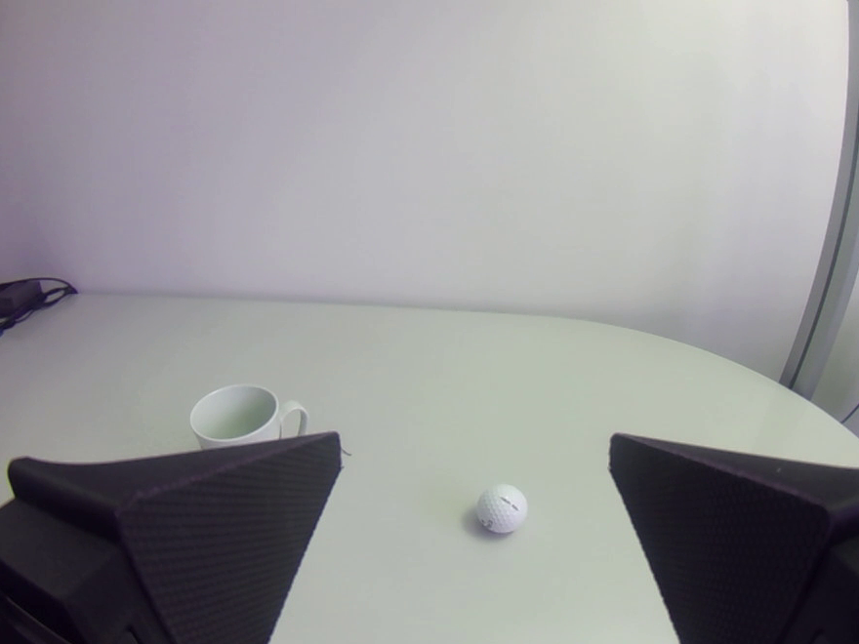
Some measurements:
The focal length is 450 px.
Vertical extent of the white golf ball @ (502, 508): 40 mm
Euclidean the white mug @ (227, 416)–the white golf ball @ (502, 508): 257 mm
